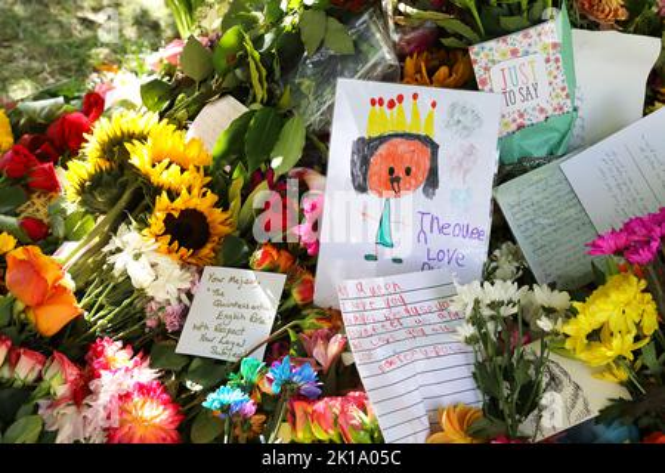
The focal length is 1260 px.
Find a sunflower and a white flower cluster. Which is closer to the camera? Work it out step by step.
Sunflower: at (121, 135), depth ≈ 168.4 cm
White flower cluster: at (509, 305), depth ≈ 147.2 cm
Depths: 147.2 < 168.4
Closer to the camera: white flower cluster
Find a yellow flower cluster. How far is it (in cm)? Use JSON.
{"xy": [612, 324], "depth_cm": 138.8}
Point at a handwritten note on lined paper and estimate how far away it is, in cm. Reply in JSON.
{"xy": [408, 349], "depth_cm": 150.5}
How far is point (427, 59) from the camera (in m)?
1.757
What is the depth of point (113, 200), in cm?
167.3
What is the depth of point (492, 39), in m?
1.678
